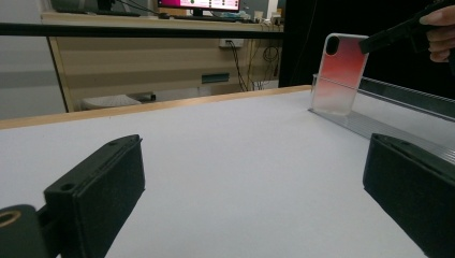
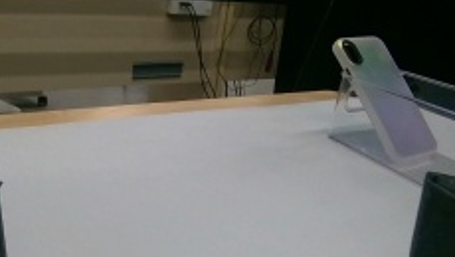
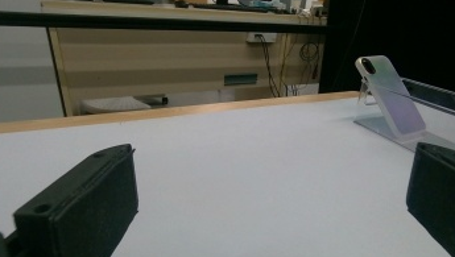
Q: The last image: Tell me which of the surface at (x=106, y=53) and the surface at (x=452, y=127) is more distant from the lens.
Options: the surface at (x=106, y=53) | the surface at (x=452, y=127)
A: the surface at (x=106, y=53)
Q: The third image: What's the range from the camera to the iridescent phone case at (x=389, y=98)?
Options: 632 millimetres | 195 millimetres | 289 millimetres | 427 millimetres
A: 427 millimetres
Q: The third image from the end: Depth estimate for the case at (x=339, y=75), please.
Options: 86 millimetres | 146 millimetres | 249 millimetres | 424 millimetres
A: 424 millimetres
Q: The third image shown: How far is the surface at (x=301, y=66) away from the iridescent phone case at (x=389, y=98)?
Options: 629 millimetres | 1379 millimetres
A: 1379 millimetres
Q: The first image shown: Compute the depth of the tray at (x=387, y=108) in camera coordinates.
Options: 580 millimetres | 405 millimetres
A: 405 millimetres
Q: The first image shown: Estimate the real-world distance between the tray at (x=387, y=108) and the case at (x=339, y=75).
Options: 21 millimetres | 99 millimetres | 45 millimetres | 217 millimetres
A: 99 millimetres
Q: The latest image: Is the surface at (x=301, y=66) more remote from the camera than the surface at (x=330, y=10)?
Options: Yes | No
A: Yes
